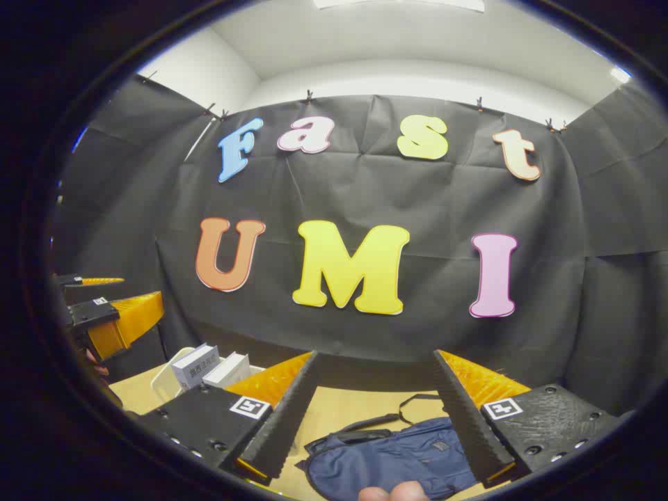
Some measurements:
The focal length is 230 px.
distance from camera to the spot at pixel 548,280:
54 cm
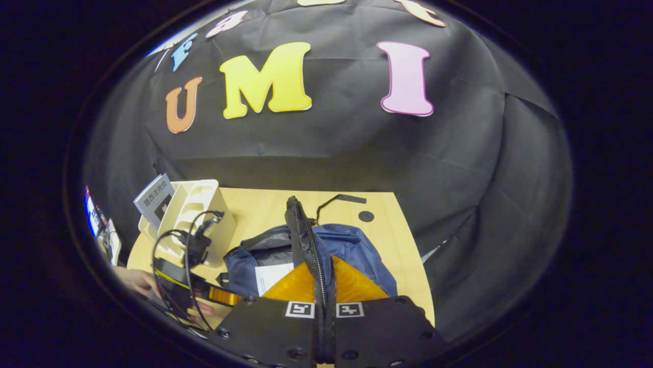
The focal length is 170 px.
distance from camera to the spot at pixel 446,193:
58 cm
